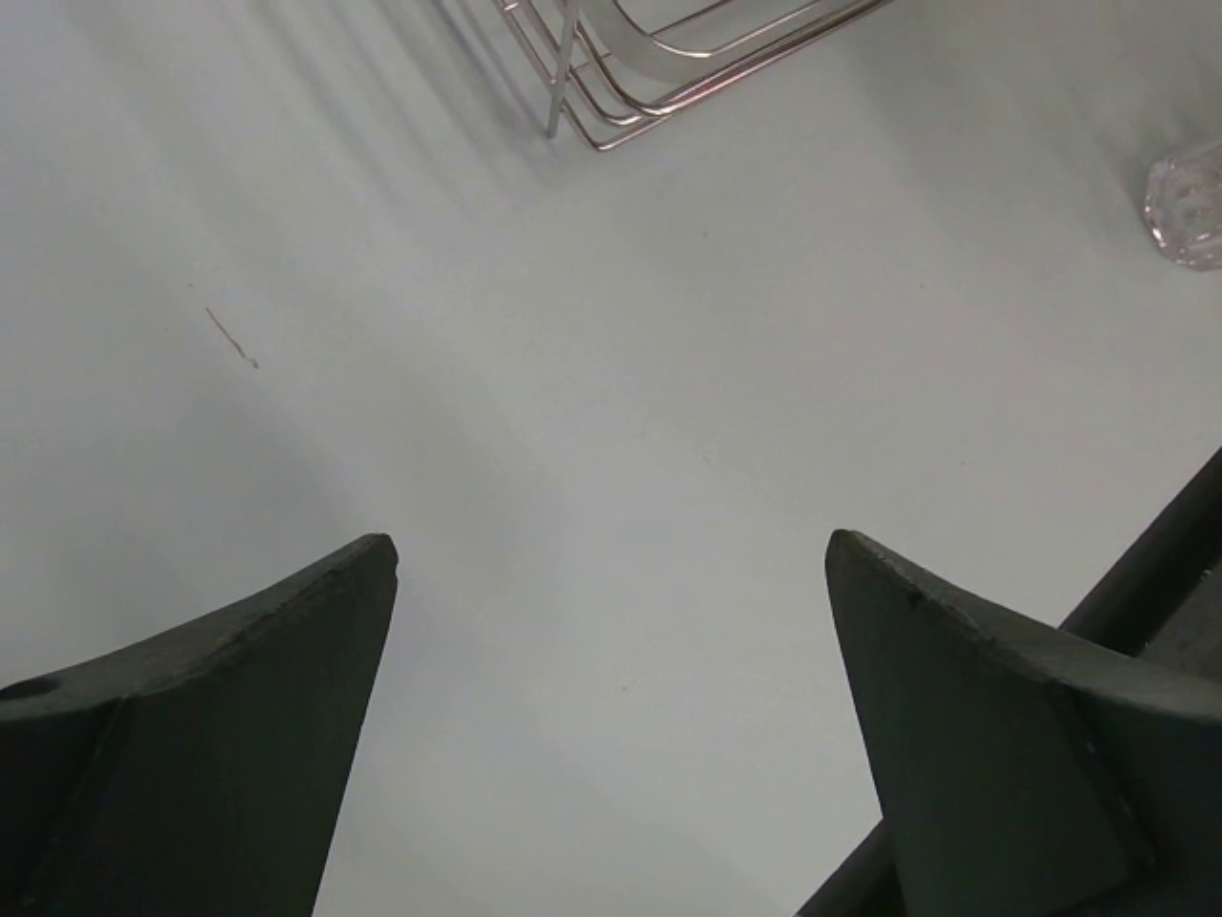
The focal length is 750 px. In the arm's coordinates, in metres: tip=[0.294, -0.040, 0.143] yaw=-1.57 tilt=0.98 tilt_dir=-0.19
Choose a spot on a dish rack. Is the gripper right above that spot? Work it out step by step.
Dish rack: at (617, 75)
Spot straight below the gripper: (513, 537)
Gap right in the picture: about 0.041 m
Gap up in the picture: about 0.185 m
Picture right, in the arm's axes = (cos(yaw), sin(yaw)) = (cos(-1.57), sin(-1.57)) = (0.001, -1.000)
Picture up, in the arm's axes = (-sin(yaw), cos(yaw)) = (1.000, 0.001)
Move = gap right * picture right + gap up * picture up = 0.041 * (0.001, -1.000) + 0.185 * (1.000, 0.001) = (0.185, -0.041) m
New position = tip + move = (0.294, -0.040) + (0.185, -0.041) = (0.479, -0.081) m
Distance to move = sqrt(0.185^2 + (-0.041)^2) = 0.189 m
Lined up (within 0.02 m)? 0.189 >= 0.02, so no
